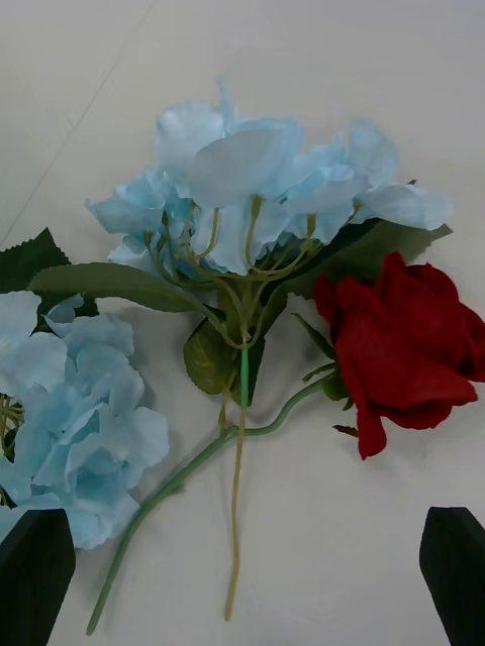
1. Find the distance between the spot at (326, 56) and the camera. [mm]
Around 238 mm.
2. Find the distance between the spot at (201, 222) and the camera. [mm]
Around 174 mm.
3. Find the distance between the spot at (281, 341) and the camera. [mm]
Around 241 mm.
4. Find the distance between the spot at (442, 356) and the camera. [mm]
Around 159 mm.
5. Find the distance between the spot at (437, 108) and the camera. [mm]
Around 220 mm.
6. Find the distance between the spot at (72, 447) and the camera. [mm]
Around 206 mm.
